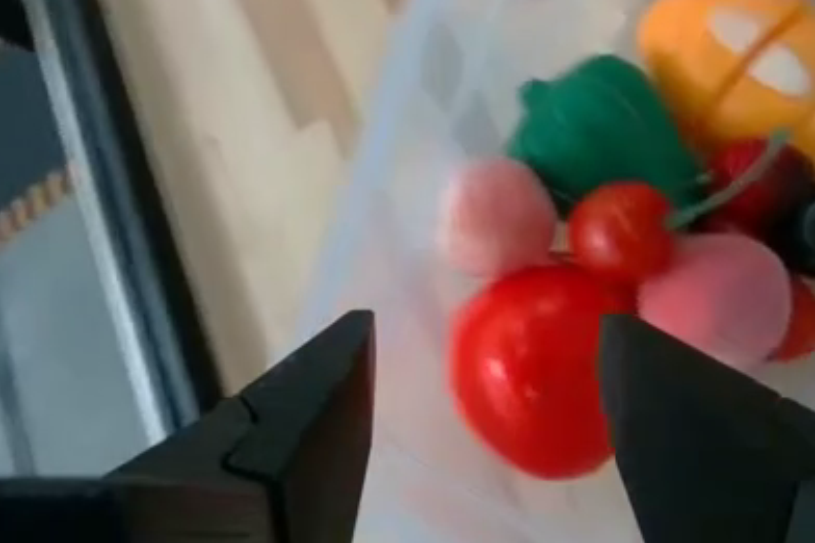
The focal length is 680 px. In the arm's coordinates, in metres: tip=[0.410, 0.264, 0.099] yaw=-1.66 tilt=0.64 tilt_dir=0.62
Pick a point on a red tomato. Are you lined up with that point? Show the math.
Red tomato: at (527, 367)
Where the gripper would land, going straight down: (584, 335)
Gap right in the image ≈ -0.013 m
Gap up in the image ≈ -0.008 m
Image right, in the arm's axes = (cos(yaw), sin(yaw)) = (cos(-1.66), sin(-1.66)) = (-0.089, -0.996)
Image up, in the arm's axes = (-sin(yaw), cos(yaw)) = (0.996, -0.089)
Move = gap right · image right + gap up · image up = -0.013 · (-0.089, -0.996) + (-0.008) · (0.996, -0.089) = (-0.007, 0.014) m
Goal = tip + move = (0.410, 0.264) + (-0.007, 0.014) = (0.403, 0.278) m
Distance to move = √((-0.007)² + 0.014²) = 0.016 m
Lined up (within 0.02 m)? 0.016 < 0.02, so yes
